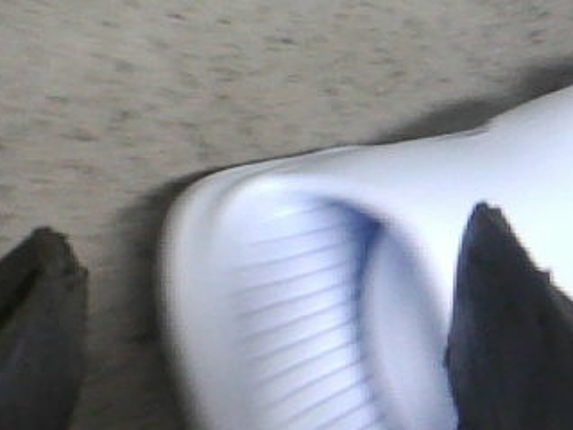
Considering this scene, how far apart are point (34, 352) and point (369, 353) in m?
0.10

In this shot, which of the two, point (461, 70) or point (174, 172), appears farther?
point (461, 70)

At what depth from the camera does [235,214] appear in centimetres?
18.0

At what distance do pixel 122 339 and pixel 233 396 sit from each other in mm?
27

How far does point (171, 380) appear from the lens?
18.6 centimetres

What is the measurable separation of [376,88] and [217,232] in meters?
0.08

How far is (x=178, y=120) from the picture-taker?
20.1 centimetres

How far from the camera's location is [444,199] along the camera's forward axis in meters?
0.18

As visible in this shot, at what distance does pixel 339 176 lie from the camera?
0.604ft

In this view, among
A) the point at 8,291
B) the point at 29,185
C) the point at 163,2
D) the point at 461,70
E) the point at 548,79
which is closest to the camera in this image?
the point at 8,291

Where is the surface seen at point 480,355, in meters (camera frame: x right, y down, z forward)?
(0.024, 0.017, 0.113)

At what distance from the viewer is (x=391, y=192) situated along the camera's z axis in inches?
7.11

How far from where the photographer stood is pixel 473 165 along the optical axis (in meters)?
0.19

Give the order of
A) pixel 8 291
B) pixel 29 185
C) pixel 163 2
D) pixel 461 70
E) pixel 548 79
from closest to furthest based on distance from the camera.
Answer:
pixel 8 291 → pixel 29 185 → pixel 163 2 → pixel 461 70 → pixel 548 79

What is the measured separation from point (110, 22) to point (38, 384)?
11.4 cm

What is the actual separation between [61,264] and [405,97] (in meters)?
0.16

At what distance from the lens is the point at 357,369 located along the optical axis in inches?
7.51

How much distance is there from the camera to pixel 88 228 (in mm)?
183

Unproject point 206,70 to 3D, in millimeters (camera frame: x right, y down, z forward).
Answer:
(-19, -35, 209)

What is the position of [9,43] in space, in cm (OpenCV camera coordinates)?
(-5.8, -3.6, 18.1)

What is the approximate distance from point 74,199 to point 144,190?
0.02m

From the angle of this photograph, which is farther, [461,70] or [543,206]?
[461,70]

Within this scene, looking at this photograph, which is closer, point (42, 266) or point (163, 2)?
point (42, 266)
